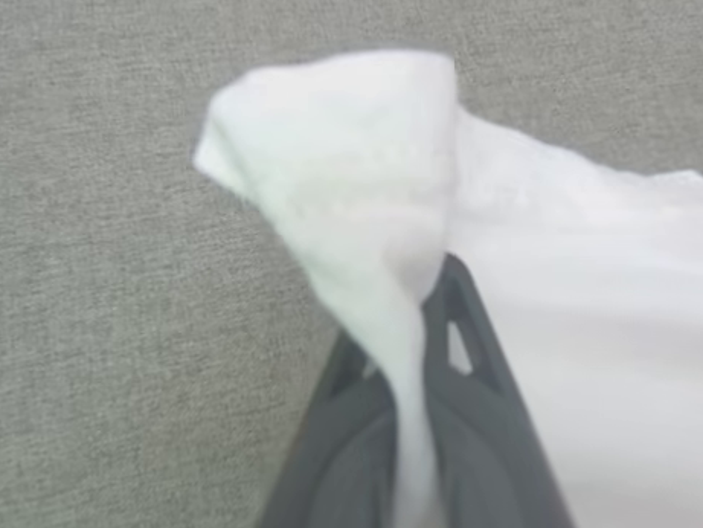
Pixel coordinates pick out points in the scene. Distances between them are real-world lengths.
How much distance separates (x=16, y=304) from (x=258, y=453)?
7.5cm

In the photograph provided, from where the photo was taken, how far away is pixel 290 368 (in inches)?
7.90

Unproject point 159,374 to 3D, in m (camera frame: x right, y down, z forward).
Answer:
(-0.048, 0.028, 0.200)

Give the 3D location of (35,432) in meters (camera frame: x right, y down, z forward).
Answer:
(-0.075, 0.040, 0.194)

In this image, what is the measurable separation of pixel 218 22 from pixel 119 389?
0.126m

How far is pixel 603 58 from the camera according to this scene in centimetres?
24.9

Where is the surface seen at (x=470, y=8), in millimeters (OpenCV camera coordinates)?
(42, -92, 259)

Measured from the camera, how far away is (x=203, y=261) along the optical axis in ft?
0.699

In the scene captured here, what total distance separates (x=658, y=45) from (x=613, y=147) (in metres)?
0.053

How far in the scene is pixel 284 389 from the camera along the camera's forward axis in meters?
0.198

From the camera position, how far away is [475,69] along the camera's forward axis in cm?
24.5

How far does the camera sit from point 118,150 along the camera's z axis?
0.749 feet

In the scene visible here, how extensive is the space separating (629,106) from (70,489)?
0.648ft

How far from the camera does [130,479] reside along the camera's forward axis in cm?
18.9

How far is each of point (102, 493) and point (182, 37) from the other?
14.2cm

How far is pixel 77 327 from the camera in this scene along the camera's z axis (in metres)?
0.205

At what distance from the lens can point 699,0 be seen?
26.5cm

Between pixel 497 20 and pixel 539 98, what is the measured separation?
0.037 meters
